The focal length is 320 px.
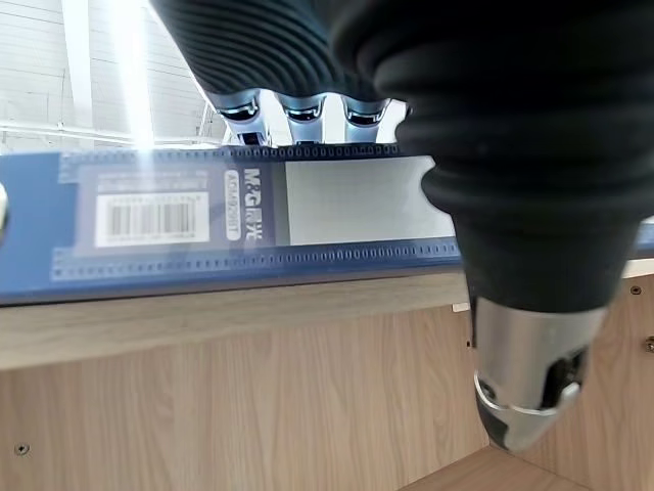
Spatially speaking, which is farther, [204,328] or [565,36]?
[204,328]

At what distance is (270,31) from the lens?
70 millimetres

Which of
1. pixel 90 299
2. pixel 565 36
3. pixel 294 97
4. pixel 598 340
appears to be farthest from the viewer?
pixel 598 340

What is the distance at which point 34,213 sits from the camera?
0.07 m

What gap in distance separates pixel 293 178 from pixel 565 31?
60 mm

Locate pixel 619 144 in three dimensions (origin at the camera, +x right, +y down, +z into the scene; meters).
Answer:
(0.039, -0.016, 0.042)

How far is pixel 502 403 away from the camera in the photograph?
0.227ft

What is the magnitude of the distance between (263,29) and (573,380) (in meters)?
0.10

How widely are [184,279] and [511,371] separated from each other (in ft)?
0.24

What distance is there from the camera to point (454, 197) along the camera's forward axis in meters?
0.06

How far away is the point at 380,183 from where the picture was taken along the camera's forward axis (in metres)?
0.09

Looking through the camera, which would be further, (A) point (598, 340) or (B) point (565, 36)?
(A) point (598, 340)

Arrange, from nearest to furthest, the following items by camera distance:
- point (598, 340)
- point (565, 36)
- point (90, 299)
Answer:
point (565, 36) → point (90, 299) → point (598, 340)

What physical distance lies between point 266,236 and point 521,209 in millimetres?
54

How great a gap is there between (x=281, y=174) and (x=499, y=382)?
0.07m

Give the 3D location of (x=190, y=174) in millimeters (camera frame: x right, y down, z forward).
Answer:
(-35, -22, 79)

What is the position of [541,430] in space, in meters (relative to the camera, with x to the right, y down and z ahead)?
(0.047, 0.038, 0.071)

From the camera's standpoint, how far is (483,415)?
0.08m

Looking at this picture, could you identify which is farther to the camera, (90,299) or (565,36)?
(90,299)

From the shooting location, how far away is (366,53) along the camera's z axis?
5.5 cm

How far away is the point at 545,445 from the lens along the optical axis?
0.50 meters

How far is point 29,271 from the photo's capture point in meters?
0.07
